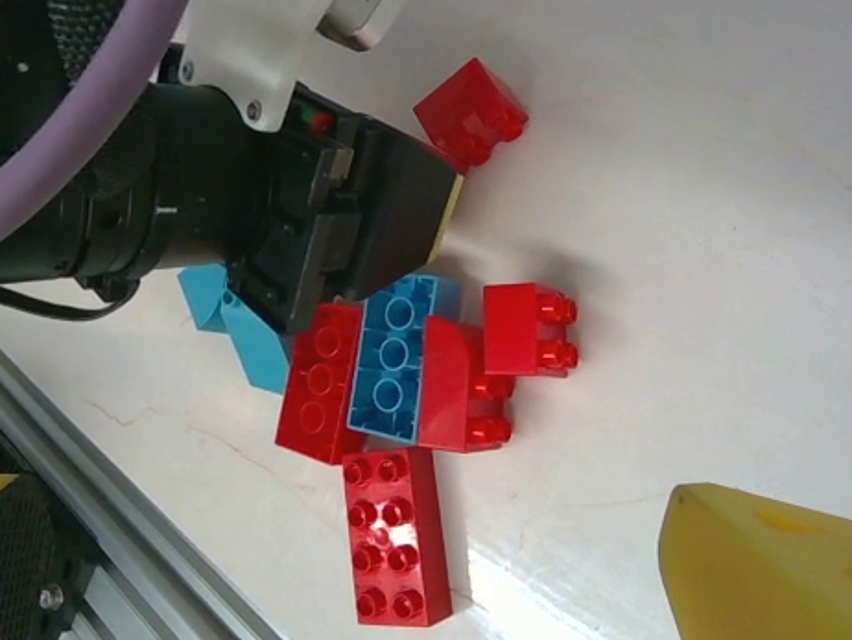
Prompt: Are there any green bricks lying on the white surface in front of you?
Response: No, none are green

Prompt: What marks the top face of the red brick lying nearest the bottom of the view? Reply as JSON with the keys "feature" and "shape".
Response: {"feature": "raised studs", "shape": "round"}

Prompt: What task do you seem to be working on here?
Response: Picking up or sorting toy bricks

Prompt: Do you know how wide the long red brick at 397,533 is?
Response: approx. 1.4 inches

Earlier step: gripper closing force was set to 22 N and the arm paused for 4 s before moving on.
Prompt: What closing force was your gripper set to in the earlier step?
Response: The gripper closing force was set to 22 N.

